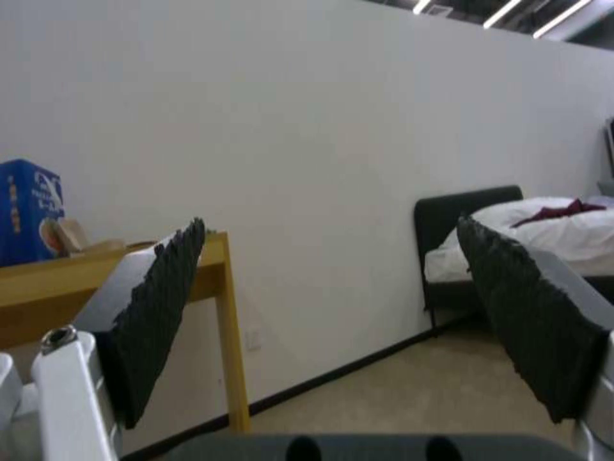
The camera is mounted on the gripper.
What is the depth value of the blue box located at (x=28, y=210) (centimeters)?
The camera is 115.0 cm from the blue box located at (x=28, y=210).
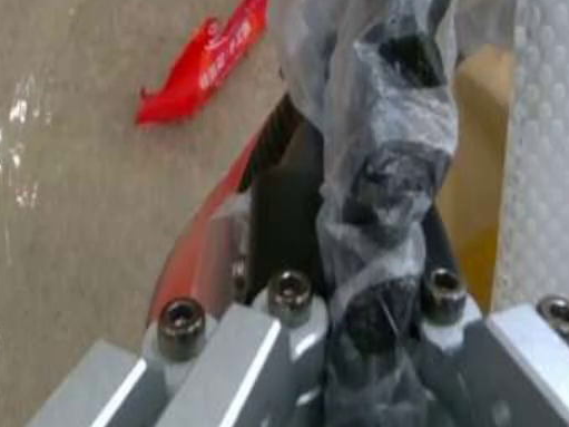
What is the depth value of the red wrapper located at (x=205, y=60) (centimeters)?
The camera is 57.5 cm from the red wrapper located at (x=205, y=60).
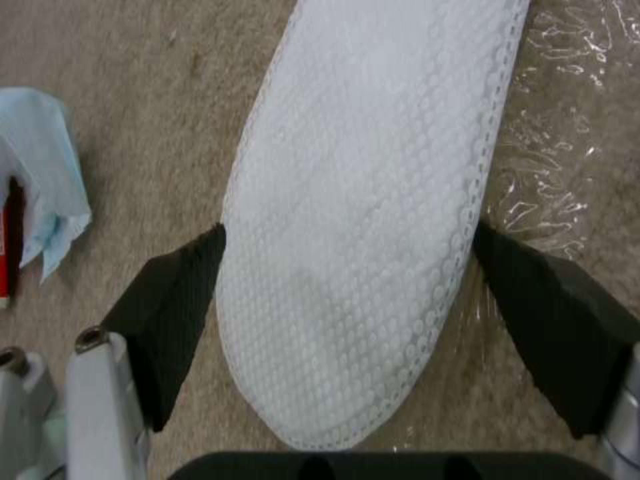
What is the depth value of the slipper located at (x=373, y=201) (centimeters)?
The camera is 12.1 cm from the slipper located at (x=373, y=201).
